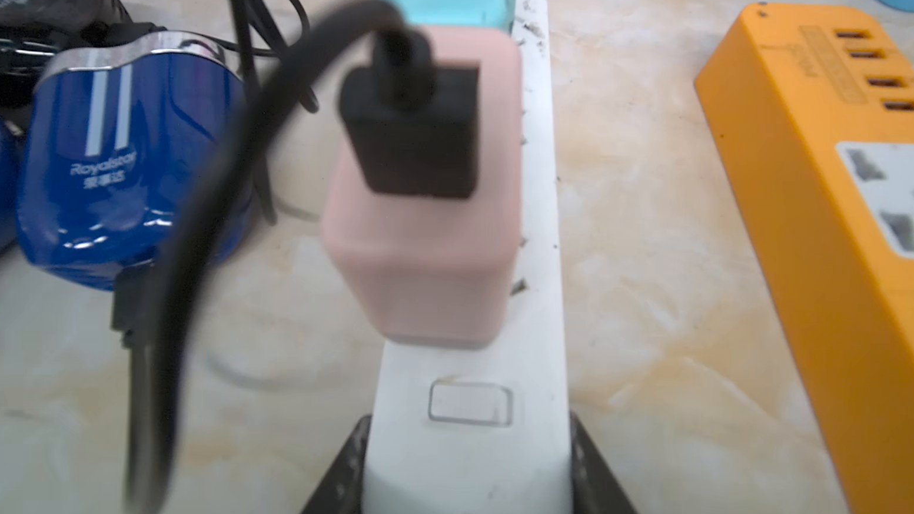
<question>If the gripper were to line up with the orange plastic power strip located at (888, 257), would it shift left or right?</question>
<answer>right</answer>
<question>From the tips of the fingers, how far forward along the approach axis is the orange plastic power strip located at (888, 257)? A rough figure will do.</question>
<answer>0.02 metres</answer>
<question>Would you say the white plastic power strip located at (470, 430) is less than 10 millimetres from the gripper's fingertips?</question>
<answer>no</answer>
